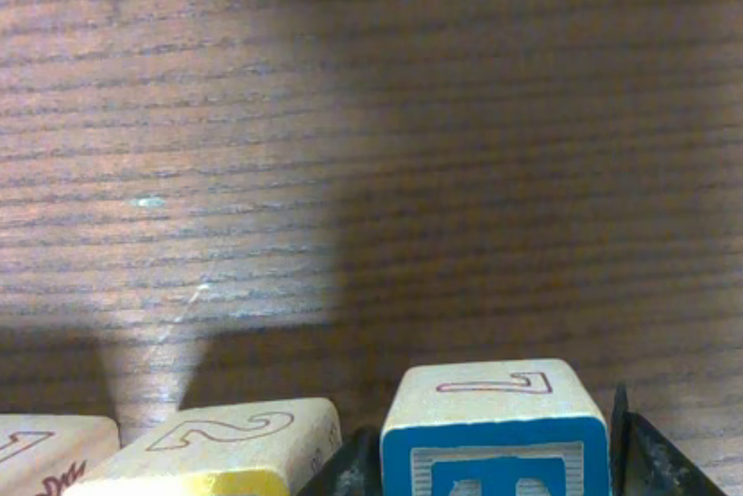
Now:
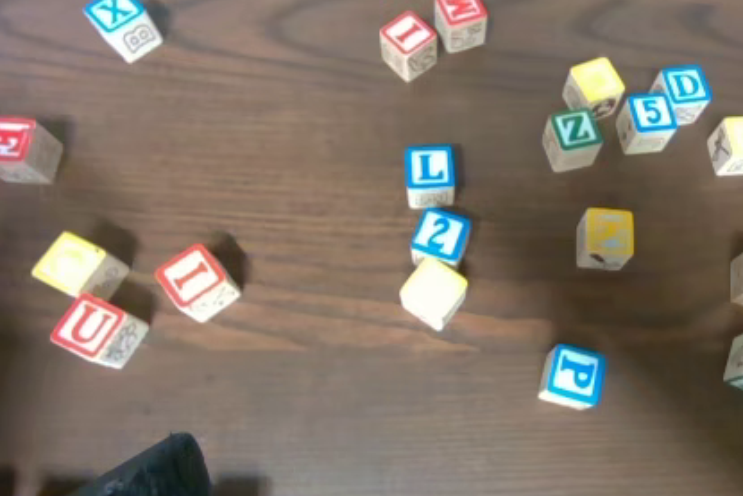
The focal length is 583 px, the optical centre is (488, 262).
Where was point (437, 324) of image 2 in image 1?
out of view
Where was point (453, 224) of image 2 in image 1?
out of view
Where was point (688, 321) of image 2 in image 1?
out of view
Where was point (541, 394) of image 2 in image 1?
out of view
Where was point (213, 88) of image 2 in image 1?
out of view
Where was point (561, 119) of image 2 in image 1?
out of view
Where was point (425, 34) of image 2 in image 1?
out of view
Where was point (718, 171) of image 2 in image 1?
out of view
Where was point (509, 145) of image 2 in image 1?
out of view
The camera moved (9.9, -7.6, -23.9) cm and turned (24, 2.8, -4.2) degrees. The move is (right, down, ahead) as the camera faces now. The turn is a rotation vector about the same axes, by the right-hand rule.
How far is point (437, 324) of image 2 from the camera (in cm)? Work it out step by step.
Same point in image 1: out of view, so can't triangulate
Estimated depth ≈ 35.3 cm
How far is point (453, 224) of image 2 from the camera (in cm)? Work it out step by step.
Same point in image 1: out of view, so can't triangulate
Estimated depth ≈ 35.9 cm
